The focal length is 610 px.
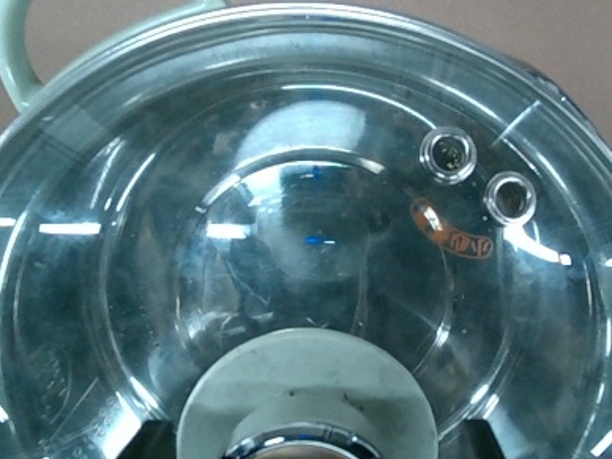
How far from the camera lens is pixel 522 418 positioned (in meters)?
0.212

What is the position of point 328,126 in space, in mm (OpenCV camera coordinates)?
(8, -35, 209)

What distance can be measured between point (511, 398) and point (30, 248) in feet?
0.561

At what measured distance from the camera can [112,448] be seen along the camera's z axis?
24.0cm

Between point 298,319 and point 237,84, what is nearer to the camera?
point 237,84

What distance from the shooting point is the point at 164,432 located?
15.3 centimetres

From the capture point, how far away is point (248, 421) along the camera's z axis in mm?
156

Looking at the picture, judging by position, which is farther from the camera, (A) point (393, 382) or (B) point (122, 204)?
(B) point (122, 204)

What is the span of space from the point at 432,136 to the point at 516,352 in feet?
0.267

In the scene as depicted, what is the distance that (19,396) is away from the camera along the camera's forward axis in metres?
0.219

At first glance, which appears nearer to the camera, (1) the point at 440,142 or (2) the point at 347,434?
(2) the point at 347,434

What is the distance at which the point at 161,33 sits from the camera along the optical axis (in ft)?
0.578

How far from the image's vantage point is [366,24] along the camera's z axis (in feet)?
0.559

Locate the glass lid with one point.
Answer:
(303, 284)

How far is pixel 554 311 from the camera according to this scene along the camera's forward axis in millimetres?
203

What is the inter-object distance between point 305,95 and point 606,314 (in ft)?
0.402

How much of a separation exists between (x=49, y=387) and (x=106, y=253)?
53 mm

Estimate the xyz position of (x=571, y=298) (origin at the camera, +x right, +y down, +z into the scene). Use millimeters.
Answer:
(90, 23, 200)
